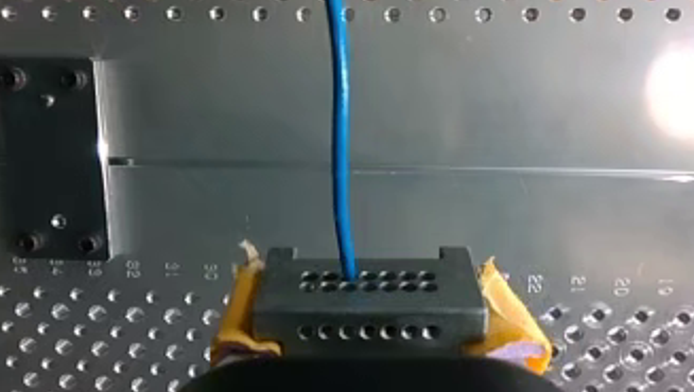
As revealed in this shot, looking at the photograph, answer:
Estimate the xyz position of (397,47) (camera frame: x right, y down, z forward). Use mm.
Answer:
(23, -67, 290)

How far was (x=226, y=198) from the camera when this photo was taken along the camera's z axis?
314 mm

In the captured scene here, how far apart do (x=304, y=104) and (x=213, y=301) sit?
11.2 centimetres

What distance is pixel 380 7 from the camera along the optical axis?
0.29 metres

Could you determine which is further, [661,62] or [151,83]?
[151,83]

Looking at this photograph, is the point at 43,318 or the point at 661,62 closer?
the point at 661,62

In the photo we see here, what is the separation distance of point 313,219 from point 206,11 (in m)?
0.11

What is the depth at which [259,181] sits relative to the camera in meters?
0.31

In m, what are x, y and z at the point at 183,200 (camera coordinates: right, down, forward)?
(-0.081, 0.002, 0.317)

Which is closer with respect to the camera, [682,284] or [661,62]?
[661,62]

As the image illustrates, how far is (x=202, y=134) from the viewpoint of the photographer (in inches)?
12.13

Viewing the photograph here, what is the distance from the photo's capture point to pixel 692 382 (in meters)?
0.31

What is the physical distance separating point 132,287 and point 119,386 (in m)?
0.06

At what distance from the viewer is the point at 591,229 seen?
0.980 feet

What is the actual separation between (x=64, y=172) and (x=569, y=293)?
252 millimetres

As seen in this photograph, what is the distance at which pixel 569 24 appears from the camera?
0.918ft

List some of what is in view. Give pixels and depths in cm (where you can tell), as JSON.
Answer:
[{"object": "black plate", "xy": [54, 162], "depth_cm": 31.5}, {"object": "cable", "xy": [338, 117]}]

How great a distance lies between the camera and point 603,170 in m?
0.29
